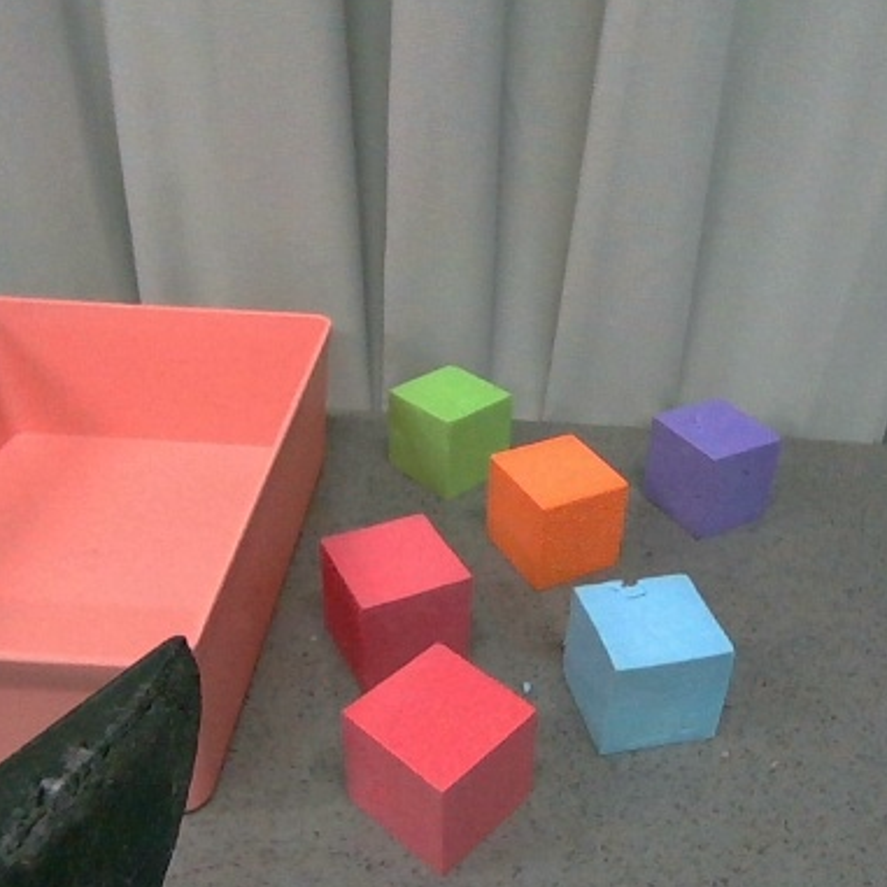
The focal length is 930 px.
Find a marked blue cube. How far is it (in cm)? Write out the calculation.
Pixel: (648, 655)
Edges: (639, 583), (659, 742)
Span in pixels = √((659 − 639)² + (742 − 583)²) = 160 px
True span ≈ 7.7 cm
Distance from the camera = focal length × true span / span in pixels = 930 × 7.7 / 160 = 44.8 cm
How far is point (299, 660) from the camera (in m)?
0.492
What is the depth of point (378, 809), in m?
0.401
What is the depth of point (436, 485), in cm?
62.7
